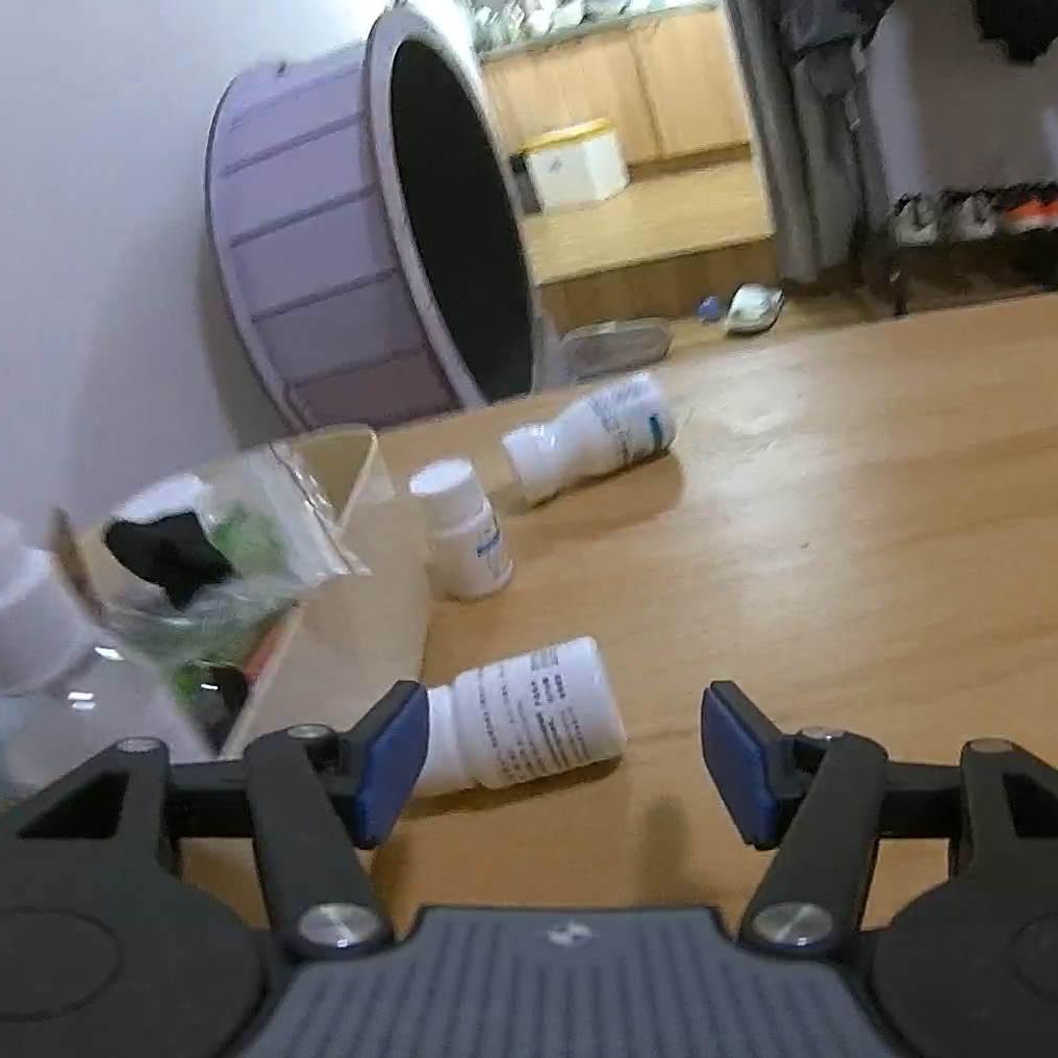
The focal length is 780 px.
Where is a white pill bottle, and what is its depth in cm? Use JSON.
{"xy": [525, 719], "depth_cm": 19.2}
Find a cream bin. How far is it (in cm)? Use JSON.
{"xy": [379, 562], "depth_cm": 23.3}
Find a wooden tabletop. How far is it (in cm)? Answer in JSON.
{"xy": [993, 568], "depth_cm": 22.4}
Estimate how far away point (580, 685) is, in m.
0.19
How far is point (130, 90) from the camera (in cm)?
92.6
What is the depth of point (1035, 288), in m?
1.65
